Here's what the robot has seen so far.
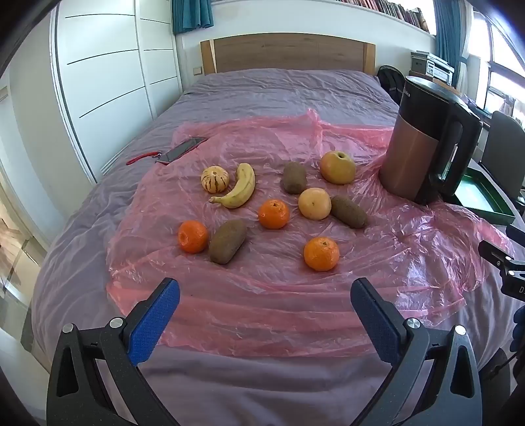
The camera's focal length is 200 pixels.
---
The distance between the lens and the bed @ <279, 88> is 102 cm.
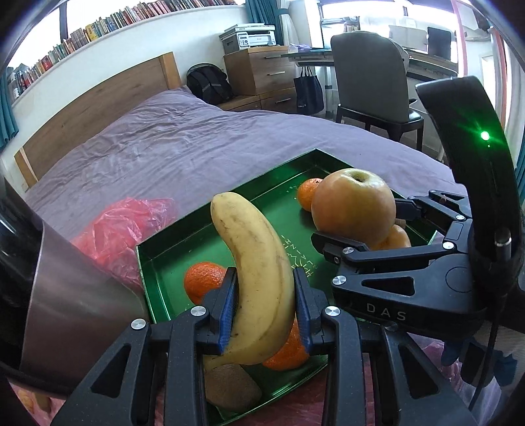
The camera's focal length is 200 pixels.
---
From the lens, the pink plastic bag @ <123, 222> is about 22 cm away.
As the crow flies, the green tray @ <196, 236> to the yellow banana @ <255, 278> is 18 cm.
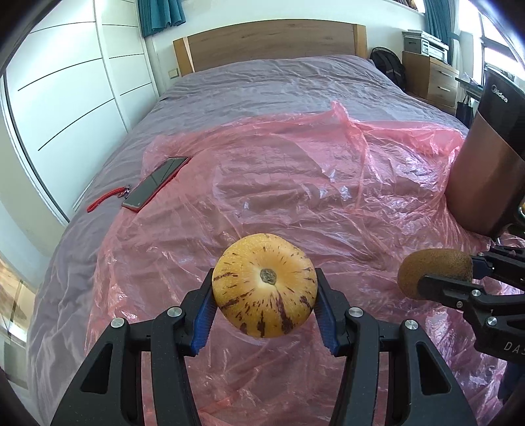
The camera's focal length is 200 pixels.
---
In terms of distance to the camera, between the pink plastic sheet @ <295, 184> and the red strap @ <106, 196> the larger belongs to the red strap.
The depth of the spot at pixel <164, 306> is 17 cm.
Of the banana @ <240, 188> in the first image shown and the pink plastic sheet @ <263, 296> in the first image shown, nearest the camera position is the pink plastic sheet.
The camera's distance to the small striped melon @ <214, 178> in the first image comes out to 35 cm.
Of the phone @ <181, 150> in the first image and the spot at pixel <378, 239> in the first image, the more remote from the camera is the phone @ <181, 150> in the first image.
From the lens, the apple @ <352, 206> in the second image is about 13 cm away.
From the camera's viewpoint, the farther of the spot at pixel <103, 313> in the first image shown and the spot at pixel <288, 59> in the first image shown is the spot at pixel <288, 59> in the first image shown.
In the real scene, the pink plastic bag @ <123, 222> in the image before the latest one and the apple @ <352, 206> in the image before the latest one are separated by 27 cm, point to point.
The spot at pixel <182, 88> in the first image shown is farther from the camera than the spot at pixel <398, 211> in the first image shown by 125 cm.
